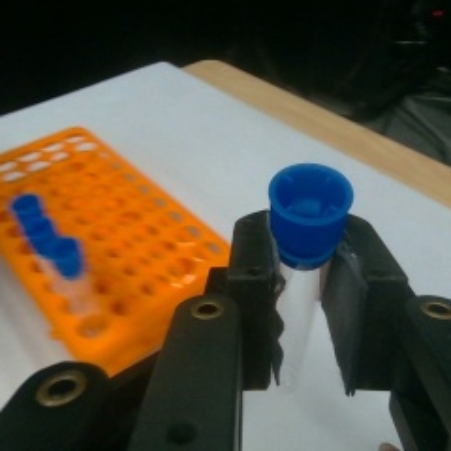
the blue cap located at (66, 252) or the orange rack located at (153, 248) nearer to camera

The blue cap

